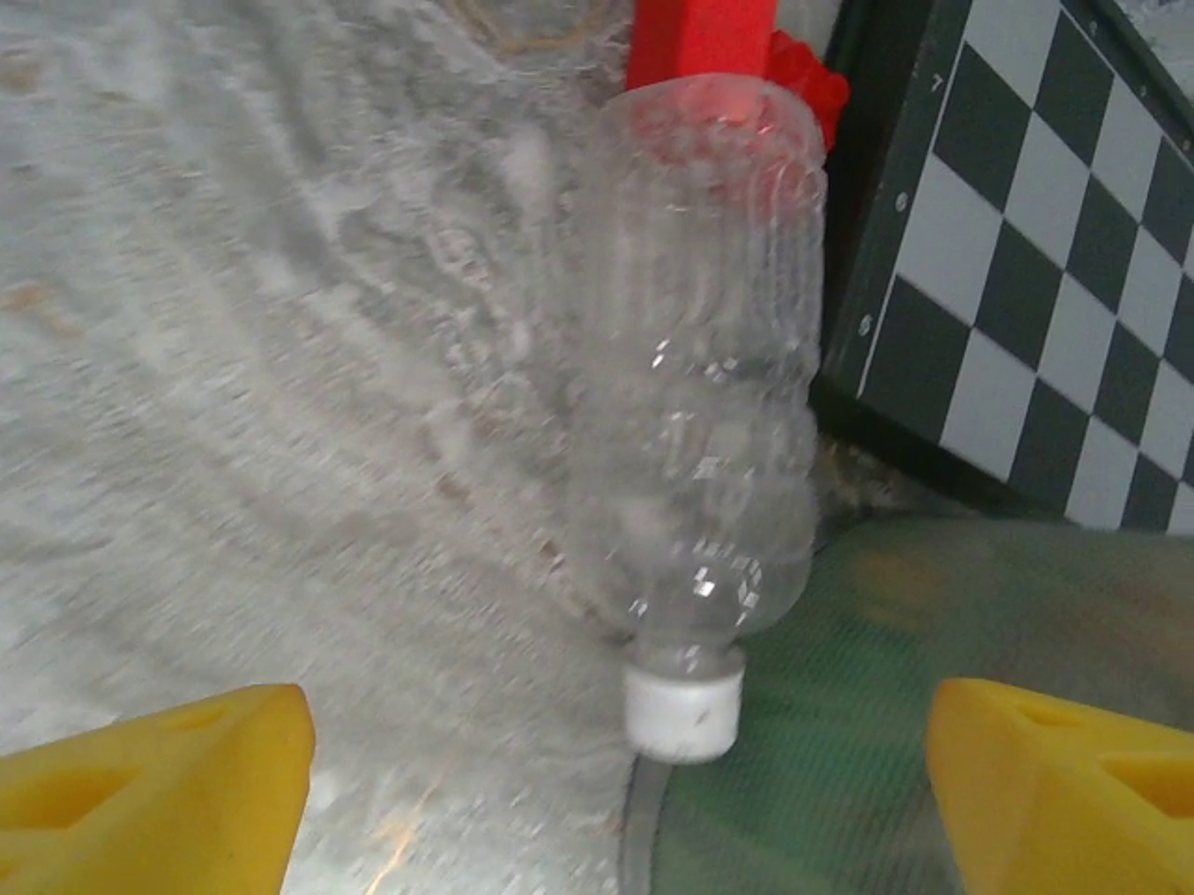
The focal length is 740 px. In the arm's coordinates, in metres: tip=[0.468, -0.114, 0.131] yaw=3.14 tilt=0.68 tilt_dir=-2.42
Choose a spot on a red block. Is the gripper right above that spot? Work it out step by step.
Red block: pixel (700, 41)
Going straight down, the gripper lands at: (396, 578)
Offset right in the picture ~ 0.072 m
Offset up in the picture ~ 0.140 m
Picture right, in the arm's axes = (cos(yaw), sin(yaw)) = (cos(3.14), sin(3.14)) = (-1.000, 0.002)
Picture up, in the arm's axes = (-sin(yaw), cos(yaw)) = (-0.002, -1.000)
Move = offset right * picture right + offset up * picture up = 0.072 * (-1.000, 0.002) + 0.140 * (-0.002, -1.000) = (-0.072, -0.140) m
New position = tip + move = (0.468, -0.114) + (-0.072, -0.140) = (0.396, -0.254) m
Length of the move = sqrt((-0.072)**2 + (-0.140)**2) = 0.157 m
Lined up (within 0.02 m)? 0.157 >= 0.02, so no
